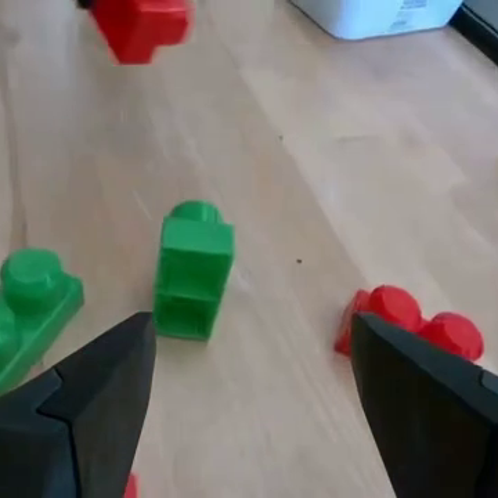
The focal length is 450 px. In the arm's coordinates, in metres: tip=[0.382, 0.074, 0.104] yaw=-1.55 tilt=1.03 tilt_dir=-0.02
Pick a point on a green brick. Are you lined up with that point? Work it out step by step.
Green brick: pixel (3, 329)
Spot straight below the gripper: (213, 453)
Error right in the picture ≈ -0.089 m
Error up in the picture ≈ 0.034 m
Picture right, in the arm's axes = (cos(yaw), sin(yaw)) = (cos(-1.55), sin(-1.55)) = (0.021, -1.000)
Picture up, in the arm's axes = (-sin(yaw), cos(yaw)) = (1.000, 0.021)
Move = error right × picture right + error up × picture up = -0.089 × (0.021, -1.000) + 0.034 × (1.000, 0.021) = (0.032, 0.090) m
Goal = tip + move = (0.382, 0.074) + (0.032, 0.090) = (0.414, 0.164) m
Length of the move = √(0.032² + 0.090²) = 0.096 m
Lined up (within 0.02 m)? 0.096 ≥ 0.02, so no
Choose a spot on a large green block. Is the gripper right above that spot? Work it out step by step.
Large green block: pixel (197, 251)
Spot straight below the gripper: (213, 453)
Error right in the picture ≈ -0.013 m
Error up in the picture ≈ 0.063 m
Picture right, in the arm's axes = (cos(yaw), sin(yaw)) = (cos(-1.55), sin(-1.55)) = (0.021, -1.000)
Picture up, in the arm's axes = (-sin(yaw), cos(yaw)) = (1.000, 0.021)
Move = error right × picture right + error up × picture up = -0.013 × (0.021, -1.000) + 0.063 × (1.000, 0.021) = (0.063, 0.014) m
Goal = tip + move = (0.382, 0.074) + (0.063, 0.014) = (0.445, 0.088) m
Length of the move = √(0.063² + 0.014²) = 0.065 m
Lined up (within 0.02 m)? 0.065 ≥ 0.02, so no
